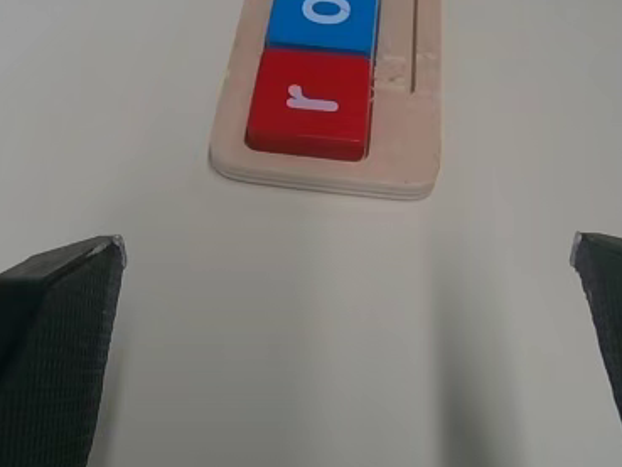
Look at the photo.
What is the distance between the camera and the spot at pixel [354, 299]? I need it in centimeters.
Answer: Approximately 15.8 centimeters.
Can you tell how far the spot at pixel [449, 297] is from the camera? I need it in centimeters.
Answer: Approximately 15.9 centimeters.
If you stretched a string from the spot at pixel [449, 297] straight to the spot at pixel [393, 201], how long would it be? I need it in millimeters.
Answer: Approximately 29 millimeters.
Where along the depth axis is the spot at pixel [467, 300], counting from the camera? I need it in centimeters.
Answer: Approximately 15.8 centimeters.
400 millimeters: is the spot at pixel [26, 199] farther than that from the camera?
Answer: No.
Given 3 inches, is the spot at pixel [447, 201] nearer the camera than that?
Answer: No.
